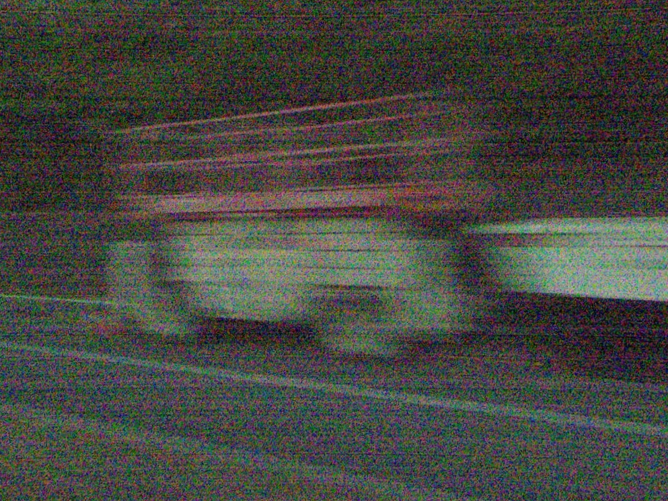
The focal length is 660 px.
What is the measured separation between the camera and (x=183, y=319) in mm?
8879

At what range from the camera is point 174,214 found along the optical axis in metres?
9.27

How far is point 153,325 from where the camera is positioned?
9.10 m

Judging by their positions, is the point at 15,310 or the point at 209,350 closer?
the point at 209,350

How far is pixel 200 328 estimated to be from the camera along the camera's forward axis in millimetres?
9007

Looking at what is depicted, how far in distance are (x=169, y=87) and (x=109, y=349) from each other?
9537 millimetres

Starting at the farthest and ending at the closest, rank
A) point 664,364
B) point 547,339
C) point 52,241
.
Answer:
point 52,241
point 547,339
point 664,364

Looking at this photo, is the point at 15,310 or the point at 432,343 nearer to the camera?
the point at 432,343

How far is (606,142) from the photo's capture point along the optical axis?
430 inches

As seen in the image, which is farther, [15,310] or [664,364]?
[15,310]

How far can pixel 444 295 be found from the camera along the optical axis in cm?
891

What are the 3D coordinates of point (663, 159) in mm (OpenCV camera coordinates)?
(5024, -1347, 10502)

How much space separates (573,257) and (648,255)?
0.69 m

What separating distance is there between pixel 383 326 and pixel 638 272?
2.63 m

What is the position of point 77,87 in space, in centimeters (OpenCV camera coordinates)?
(-753, -461, 1878)

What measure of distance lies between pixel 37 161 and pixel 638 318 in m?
15.4

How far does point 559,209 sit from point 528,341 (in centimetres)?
185

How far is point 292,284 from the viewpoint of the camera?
8.20 m

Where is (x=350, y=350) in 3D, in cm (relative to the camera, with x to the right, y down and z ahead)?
(18, 111, 778)

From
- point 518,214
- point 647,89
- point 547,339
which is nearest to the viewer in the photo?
point 547,339

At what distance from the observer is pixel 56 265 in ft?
46.0

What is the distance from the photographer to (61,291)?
1372 centimetres

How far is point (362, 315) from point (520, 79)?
584 cm
